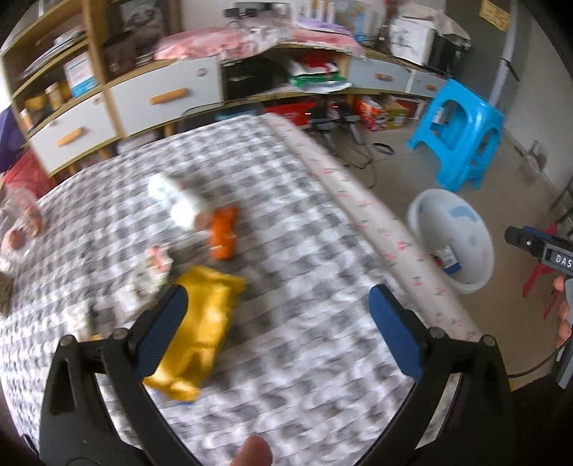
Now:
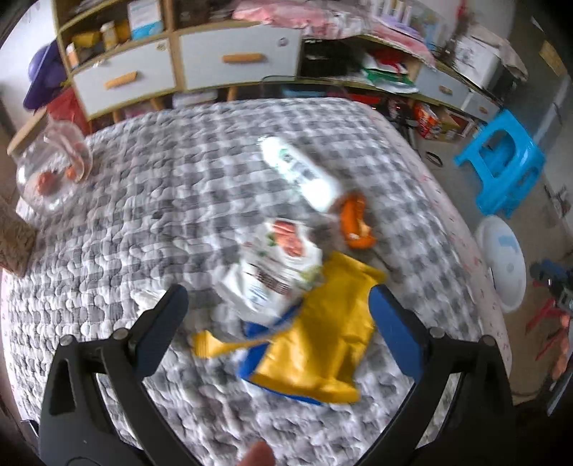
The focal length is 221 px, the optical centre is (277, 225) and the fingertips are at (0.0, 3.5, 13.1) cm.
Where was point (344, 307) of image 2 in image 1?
[194, 315]
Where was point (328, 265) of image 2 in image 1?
[184, 277]
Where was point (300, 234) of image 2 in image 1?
[161, 254]
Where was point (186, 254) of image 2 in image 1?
[100, 282]
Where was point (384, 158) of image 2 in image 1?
[274, 163]
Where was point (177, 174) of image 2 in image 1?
[97, 219]
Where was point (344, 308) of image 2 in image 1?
[194, 316]
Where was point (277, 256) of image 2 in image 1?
[149, 275]
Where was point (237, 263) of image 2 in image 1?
[128, 284]
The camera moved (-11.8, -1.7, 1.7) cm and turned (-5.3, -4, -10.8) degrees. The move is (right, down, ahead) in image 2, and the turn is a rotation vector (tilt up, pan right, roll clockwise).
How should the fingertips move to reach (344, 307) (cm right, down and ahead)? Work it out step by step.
Same point in image 1: (194, 315)
Lens distortion: too large to triangulate
Estimated depth ~ 15.2 cm
Right of the camera ~ 5.0 cm
Down from the camera ~ 6.1 cm
Offset = (right, down, depth) - fingertips = (5.0, 6.1, 15.2) - (0.0, 3.5, 13.1) = (5.0, 2.6, 2.1) cm
Between the fingers? no
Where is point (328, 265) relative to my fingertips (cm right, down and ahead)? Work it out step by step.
Same point in image 1: (184, 277)
Lens distortion: too large to triangulate
Estimated depth ~ 17.1 cm
Right of the camera ~ 4.1 cm
Down from the camera ~ 3.1 cm
Offset = (right, down, depth) - fingertips = (4.1, 3.1, 17.1) - (0.0, 3.5, 13.1) = (4.1, -0.4, 4.0) cm
Between the fingers? no
